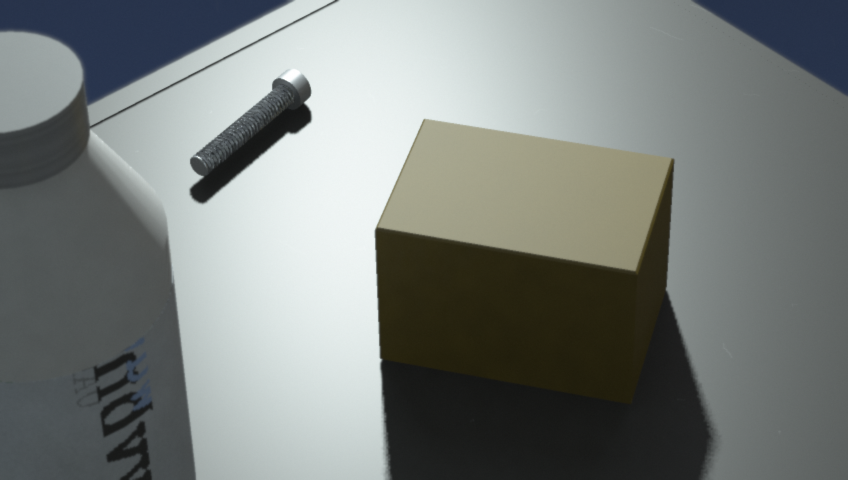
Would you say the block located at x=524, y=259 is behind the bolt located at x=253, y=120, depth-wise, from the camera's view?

no

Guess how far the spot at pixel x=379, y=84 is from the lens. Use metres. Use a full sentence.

The range from the camera to the spot at pixel x=379, y=84 is 0.661 m.

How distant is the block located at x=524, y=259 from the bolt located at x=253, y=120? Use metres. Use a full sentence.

From the bolt located at x=253, y=120 to the block located at x=524, y=259 it is 0.115 m.

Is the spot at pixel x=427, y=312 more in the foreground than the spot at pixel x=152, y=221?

no

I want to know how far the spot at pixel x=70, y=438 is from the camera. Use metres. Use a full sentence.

Along the camera's viewing axis, the spot at pixel x=70, y=438 is 0.488 m out.

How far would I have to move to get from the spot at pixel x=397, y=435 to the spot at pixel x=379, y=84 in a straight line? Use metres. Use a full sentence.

The real-world distance between the spot at pixel x=397, y=435 and the spot at pixel x=379, y=84 is approximately 0.126 m.

